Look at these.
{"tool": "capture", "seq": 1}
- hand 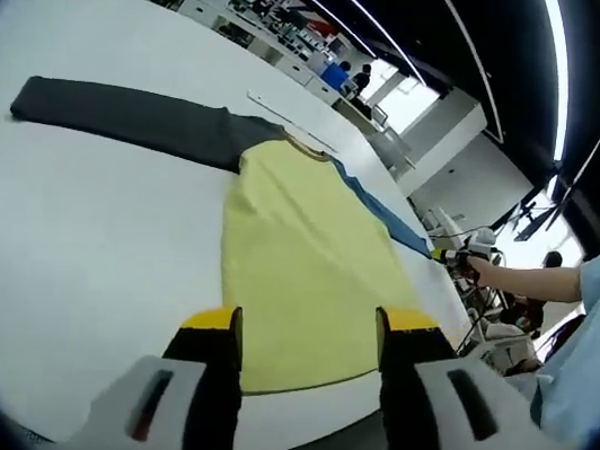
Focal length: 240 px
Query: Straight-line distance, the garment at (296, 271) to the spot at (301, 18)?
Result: about 6.21 meters
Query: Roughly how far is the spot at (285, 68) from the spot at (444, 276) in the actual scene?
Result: about 2.26 meters
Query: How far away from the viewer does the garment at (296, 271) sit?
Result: about 0.24 meters
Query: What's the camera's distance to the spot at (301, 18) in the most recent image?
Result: about 4.06 meters
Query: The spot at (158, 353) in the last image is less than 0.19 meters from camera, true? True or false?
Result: true
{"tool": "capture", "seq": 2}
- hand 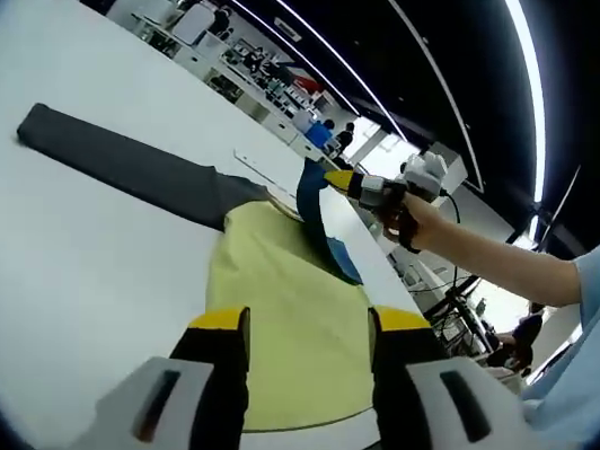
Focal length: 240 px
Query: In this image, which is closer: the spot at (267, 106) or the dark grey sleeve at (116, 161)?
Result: the dark grey sleeve at (116, 161)
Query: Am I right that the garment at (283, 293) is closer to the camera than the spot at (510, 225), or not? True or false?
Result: true
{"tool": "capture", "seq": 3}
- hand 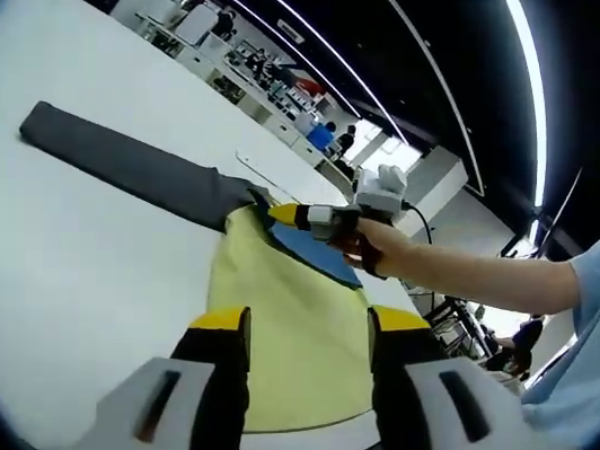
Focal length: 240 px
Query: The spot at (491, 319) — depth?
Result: about 2.86 meters
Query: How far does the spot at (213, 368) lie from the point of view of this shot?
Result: about 0.06 meters
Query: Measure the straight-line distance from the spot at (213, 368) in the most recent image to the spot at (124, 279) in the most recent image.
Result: about 0.14 meters
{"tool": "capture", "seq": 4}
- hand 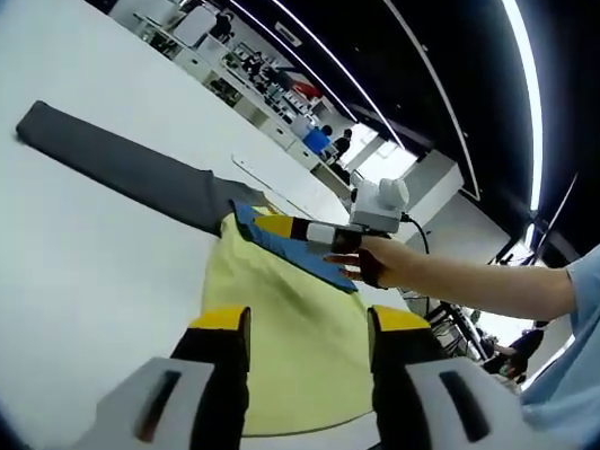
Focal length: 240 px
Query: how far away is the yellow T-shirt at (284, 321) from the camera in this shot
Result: about 0.27 meters
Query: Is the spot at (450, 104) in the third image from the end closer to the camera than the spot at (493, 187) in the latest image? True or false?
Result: true
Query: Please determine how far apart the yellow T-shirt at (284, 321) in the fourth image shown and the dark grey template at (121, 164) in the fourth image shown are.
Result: about 0.28 meters
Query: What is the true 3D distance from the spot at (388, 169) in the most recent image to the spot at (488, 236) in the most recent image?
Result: about 2.81 meters
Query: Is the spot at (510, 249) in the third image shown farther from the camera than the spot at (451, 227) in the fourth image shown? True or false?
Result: false
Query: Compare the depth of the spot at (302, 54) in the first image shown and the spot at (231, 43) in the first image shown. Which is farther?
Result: the spot at (302, 54) in the first image shown
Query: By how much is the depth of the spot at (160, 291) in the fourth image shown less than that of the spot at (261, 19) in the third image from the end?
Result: 4.16 meters
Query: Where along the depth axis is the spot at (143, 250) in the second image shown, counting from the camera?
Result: about 0.19 meters
